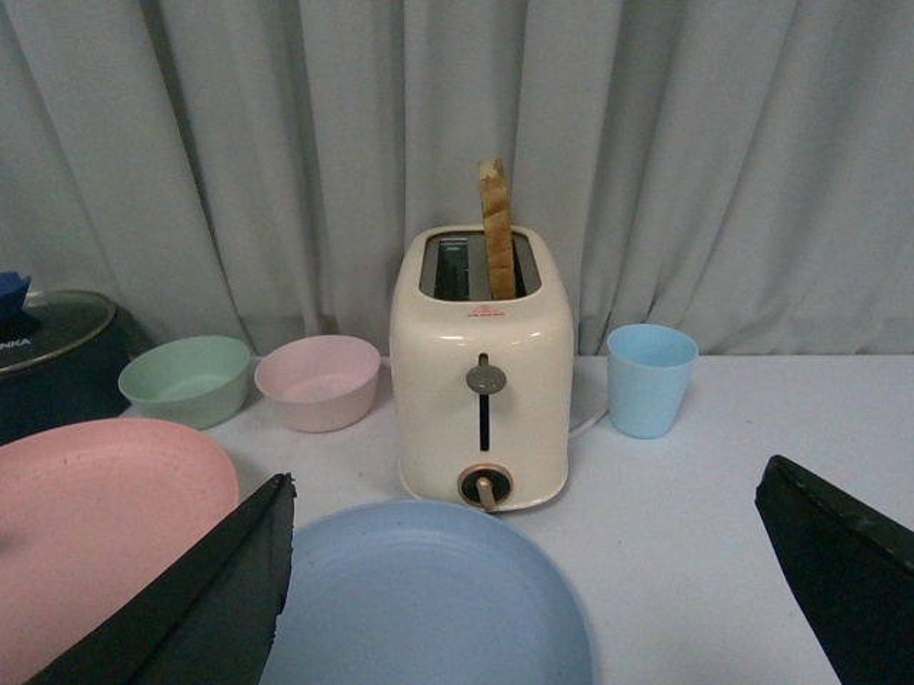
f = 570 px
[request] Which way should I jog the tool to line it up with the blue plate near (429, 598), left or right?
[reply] left
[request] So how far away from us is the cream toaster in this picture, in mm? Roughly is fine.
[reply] 341 mm
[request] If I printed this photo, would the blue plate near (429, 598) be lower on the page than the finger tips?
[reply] yes
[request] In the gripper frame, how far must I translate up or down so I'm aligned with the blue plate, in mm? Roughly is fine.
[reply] down by 253 mm
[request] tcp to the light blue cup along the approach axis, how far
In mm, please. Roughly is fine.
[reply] 314 mm
